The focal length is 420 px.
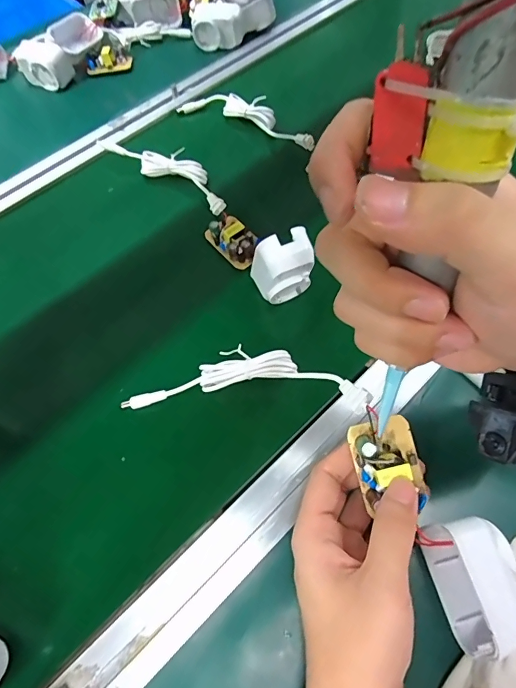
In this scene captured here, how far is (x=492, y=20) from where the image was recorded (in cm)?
9.9

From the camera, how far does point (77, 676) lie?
10.04 inches

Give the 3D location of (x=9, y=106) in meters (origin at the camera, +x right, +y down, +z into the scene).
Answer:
(-0.374, -0.357, 0.627)

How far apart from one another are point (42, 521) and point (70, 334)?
243mm

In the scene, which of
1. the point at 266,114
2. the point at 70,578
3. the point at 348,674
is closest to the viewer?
the point at 348,674

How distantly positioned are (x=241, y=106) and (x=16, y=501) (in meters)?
0.482

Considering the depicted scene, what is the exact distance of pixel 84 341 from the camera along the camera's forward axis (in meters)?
0.518

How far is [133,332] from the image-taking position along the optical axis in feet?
1.757

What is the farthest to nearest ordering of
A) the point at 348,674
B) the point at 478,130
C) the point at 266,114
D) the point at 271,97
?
the point at 271,97, the point at 266,114, the point at 348,674, the point at 478,130

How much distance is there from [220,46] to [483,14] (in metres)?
0.605

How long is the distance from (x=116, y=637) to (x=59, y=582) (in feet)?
0.234

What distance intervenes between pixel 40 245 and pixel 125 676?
43.2 centimetres

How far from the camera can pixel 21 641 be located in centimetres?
27.9

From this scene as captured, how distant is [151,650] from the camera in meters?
0.263

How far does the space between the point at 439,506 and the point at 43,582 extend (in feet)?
0.998

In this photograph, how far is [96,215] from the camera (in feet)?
1.624

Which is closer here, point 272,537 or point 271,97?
point 272,537

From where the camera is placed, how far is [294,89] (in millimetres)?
673

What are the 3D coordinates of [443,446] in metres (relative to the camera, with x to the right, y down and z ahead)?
(0.146, 0.081, 0.328)

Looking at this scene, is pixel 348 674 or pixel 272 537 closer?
pixel 348 674

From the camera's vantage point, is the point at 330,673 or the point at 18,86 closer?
the point at 330,673

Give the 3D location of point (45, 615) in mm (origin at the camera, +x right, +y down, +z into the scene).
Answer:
(-150, 192, 295)

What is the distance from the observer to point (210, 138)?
54.8cm
